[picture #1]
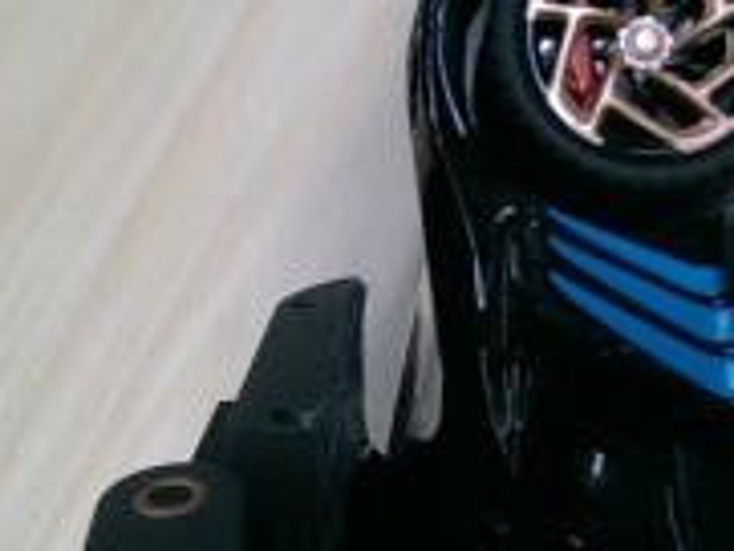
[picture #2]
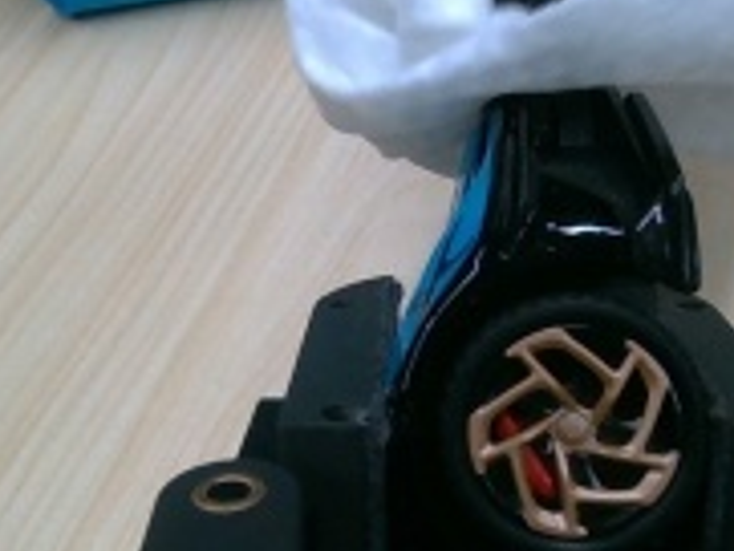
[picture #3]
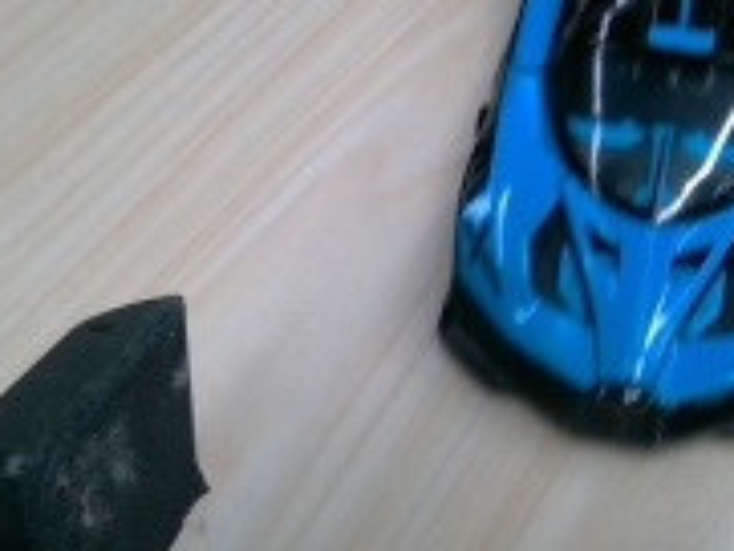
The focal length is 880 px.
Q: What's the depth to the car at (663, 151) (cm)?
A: It's roughly 15.2 cm from the lens.
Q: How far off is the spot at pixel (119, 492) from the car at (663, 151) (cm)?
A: Close to 11.1 cm.
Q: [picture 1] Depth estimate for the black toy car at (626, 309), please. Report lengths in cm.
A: About 7.5 cm.
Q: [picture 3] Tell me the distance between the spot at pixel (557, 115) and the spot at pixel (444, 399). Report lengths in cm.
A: About 5.5 cm apart.
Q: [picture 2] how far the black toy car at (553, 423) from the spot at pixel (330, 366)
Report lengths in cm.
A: I'd say 2.2 cm.
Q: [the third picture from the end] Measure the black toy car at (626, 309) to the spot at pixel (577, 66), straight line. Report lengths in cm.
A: About 2.4 cm, straight-line.
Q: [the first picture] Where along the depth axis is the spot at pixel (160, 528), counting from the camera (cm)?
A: The depth is 6.8 cm.
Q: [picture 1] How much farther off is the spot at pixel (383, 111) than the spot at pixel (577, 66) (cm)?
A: About 9.4 cm further away.
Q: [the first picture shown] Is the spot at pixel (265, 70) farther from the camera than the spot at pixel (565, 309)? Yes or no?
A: yes
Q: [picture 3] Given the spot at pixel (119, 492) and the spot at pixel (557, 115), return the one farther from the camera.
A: The spot at pixel (557, 115) is the more distant one.
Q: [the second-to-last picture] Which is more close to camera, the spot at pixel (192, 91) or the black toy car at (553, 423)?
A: The black toy car at (553, 423) is closer.
